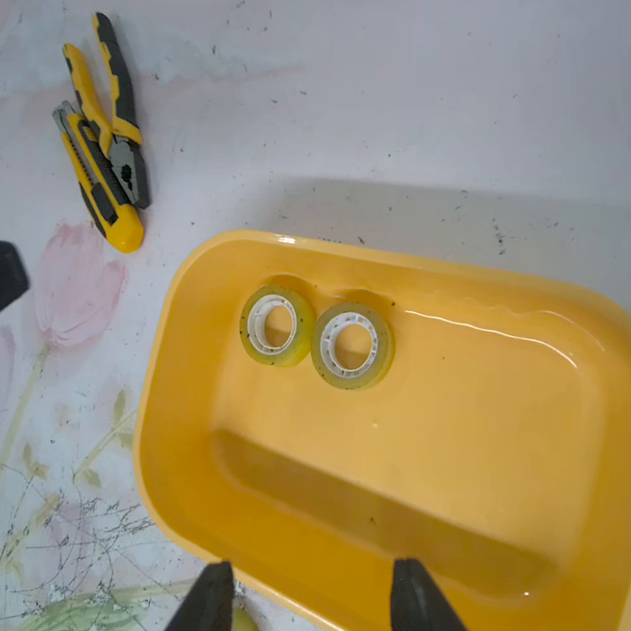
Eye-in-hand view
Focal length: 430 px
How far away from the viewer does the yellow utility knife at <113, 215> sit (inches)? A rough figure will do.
Roughly 14 inches.
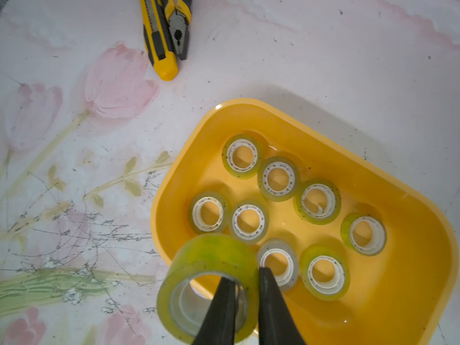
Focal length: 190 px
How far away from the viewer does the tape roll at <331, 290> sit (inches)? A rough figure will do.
Roughly 8 inches.
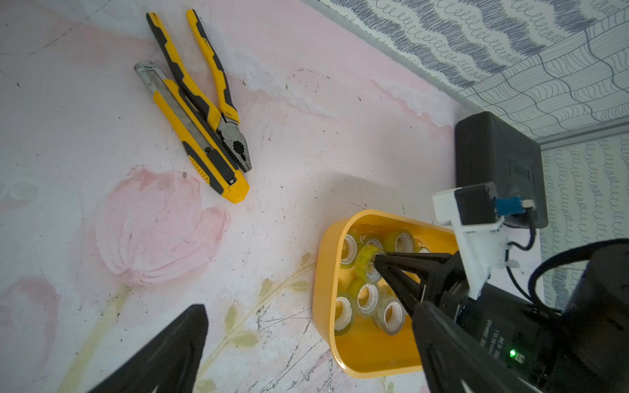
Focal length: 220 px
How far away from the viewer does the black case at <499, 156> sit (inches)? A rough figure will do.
Roughly 16 inches.
